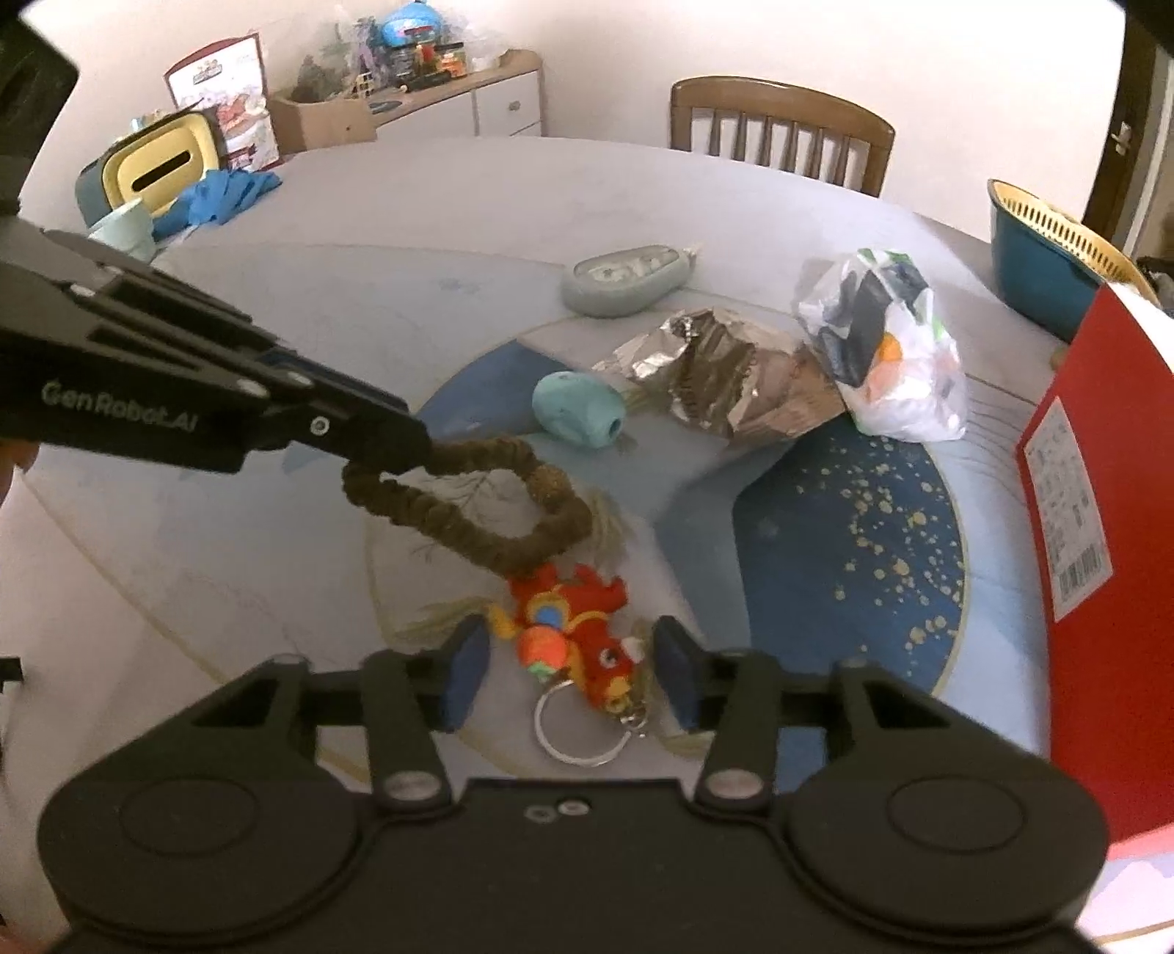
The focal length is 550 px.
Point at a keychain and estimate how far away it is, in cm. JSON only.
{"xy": [560, 630], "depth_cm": 15.8}
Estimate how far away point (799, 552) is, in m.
0.192
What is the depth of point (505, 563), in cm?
16.4
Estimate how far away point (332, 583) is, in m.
0.189
